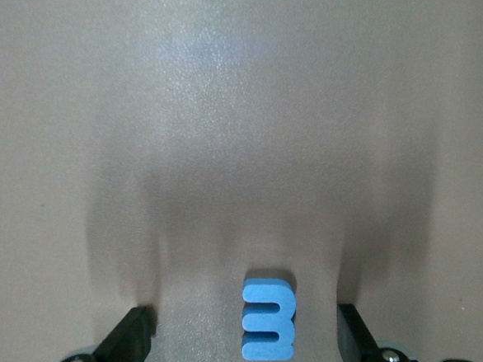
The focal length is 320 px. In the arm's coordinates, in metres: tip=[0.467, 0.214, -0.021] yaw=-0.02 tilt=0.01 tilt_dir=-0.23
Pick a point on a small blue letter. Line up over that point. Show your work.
Small blue letter: at (266, 319)
Where the gripper would land: (244, 309)
Error right in the image: about 0.011 m
Error up in the image: about 0.004 m
Image right, in the arm's axes = (cos(yaw), sin(yaw)) = (cos(-0.02), sin(-0.02)) = (1.000, -0.020)
Image up, in the arm's axes = (-sin(yaw), cos(yaw)) = (0.020, 1.000)
Move = error right * image right + error up * image up = 0.011 * (1.000, -0.020) + 0.004 * (0.020, 1.000) = (0.011, 0.004) m
New position = tip + move = (0.467, 0.214) + (0.011, 0.004) = (0.478, 0.218) m
Length of the move = sqrt(0.011^2 + 0.004^2) = 0.012 m
Already lined up (within 0.02 m)? 0.012 < 0.02, so yes
